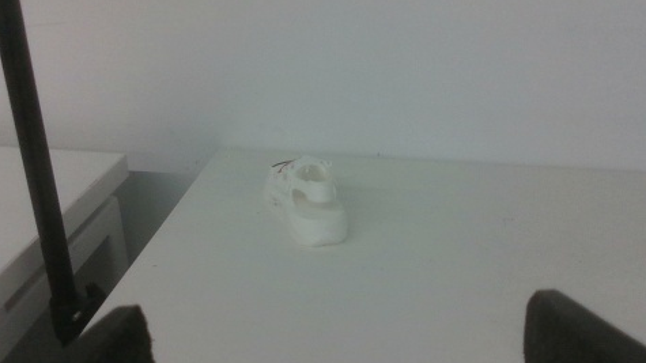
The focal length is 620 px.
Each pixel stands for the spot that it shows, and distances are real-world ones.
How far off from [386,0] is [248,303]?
32.5cm

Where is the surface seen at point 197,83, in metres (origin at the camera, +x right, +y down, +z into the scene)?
(-0.134, -0.105, 0.659)

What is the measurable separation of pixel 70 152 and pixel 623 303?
22.03 inches

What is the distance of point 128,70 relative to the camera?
661mm

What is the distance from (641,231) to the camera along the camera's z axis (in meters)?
0.545

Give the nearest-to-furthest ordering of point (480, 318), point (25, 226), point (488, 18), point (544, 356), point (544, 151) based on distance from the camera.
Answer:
point (544, 356) → point (480, 318) → point (25, 226) → point (488, 18) → point (544, 151)

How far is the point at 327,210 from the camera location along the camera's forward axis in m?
0.515

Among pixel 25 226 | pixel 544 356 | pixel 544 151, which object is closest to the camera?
pixel 544 356

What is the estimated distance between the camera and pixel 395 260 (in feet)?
1.620

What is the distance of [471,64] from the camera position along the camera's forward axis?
0.611 metres

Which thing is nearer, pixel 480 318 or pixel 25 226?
pixel 480 318

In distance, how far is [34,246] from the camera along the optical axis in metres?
0.508

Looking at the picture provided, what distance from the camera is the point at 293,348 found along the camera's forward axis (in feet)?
1.290

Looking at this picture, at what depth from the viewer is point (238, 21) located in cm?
62.3

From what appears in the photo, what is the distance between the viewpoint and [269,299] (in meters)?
0.442

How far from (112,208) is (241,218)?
0.609ft

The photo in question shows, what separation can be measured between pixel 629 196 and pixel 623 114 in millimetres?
81

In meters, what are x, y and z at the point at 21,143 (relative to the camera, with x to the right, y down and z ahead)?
(-0.221, -0.028, 0.453)

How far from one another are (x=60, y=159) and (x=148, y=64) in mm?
139

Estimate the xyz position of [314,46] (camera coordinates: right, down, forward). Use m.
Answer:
(-0.008, -0.136, 0.624)

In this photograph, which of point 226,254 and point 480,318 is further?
point 226,254

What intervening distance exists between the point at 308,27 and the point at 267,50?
0.049 metres
